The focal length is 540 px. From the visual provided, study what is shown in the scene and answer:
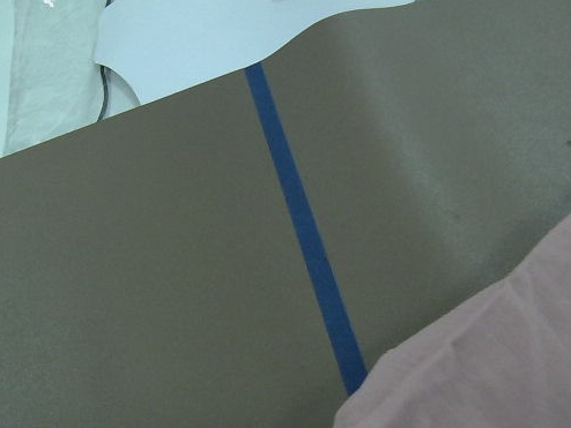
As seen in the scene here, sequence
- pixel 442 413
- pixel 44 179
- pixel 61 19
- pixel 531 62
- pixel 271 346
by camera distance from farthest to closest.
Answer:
pixel 61 19, pixel 44 179, pixel 531 62, pixel 271 346, pixel 442 413

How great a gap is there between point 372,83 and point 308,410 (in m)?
0.164

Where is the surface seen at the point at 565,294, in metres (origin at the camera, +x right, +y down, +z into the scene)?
(0.107, 0.031, 0.207)

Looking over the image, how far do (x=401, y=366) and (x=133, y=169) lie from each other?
172 mm

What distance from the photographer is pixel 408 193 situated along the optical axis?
24.3cm

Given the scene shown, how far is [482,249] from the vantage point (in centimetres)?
22.3

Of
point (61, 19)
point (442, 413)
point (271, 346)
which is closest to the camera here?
point (442, 413)

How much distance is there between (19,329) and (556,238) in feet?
0.797

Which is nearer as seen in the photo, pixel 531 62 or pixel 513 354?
pixel 513 354

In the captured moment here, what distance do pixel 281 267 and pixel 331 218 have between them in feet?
0.105

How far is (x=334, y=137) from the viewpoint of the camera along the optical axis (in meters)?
0.267

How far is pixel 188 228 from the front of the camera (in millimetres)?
260

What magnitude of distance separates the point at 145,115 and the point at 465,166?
0.572 ft

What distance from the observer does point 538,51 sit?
26.8 centimetres

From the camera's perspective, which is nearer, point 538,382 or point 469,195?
point 538,382

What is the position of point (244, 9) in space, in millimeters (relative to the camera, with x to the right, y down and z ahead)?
(-37, -184, 490)

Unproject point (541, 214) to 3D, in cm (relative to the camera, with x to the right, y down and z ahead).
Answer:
(10.6, 0.0, 22.5)

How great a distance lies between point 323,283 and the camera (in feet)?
0.755

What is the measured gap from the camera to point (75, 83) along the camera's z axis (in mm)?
493

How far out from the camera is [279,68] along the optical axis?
29.8 centimetres

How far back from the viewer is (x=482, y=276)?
0.217 meters

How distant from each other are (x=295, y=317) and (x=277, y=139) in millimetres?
96

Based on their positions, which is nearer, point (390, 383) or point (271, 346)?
point (390, 383)
